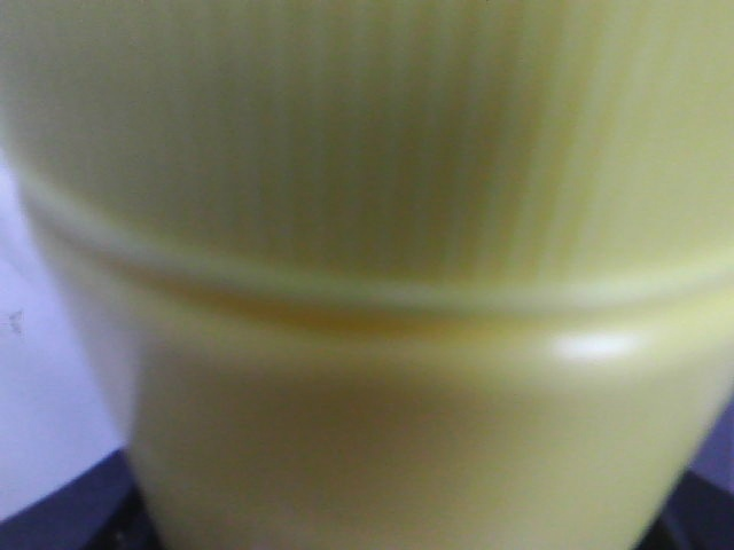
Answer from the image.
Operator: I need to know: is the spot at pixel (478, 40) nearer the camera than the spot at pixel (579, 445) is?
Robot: no
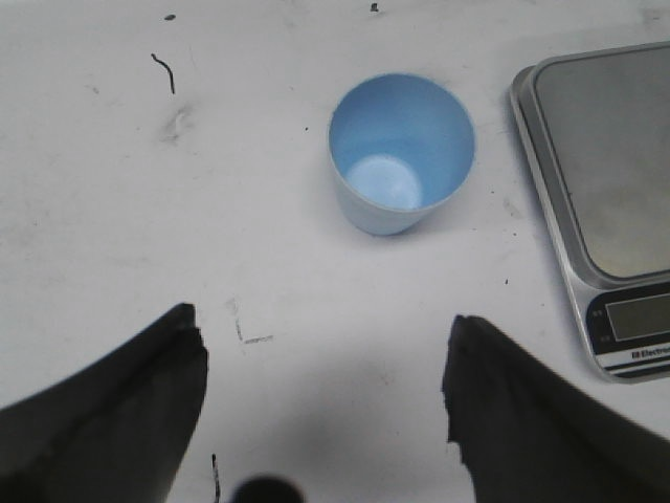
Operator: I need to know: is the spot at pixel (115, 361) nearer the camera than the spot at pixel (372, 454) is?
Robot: yes
